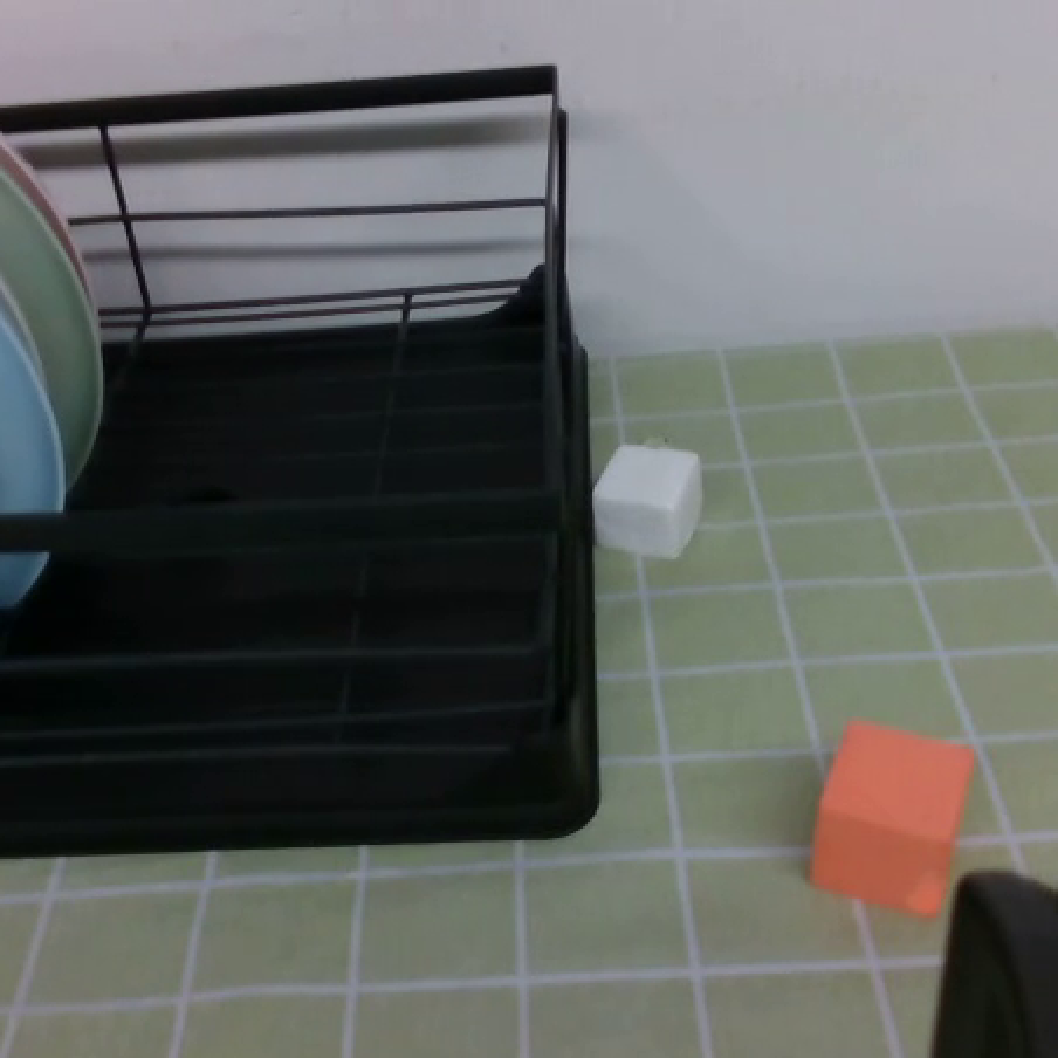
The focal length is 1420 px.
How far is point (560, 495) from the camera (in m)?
0.387
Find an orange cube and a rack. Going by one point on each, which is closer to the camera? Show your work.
Orange cube: pixel (890, 811), depth ≈ 39.5 cm
Rack: pixel (279, 99), depth ≈ 60.1 cm
Depths: 39.5 < 60.1
Closer to the camera: orange cube
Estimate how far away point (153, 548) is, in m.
0.375
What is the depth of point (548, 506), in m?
0.387
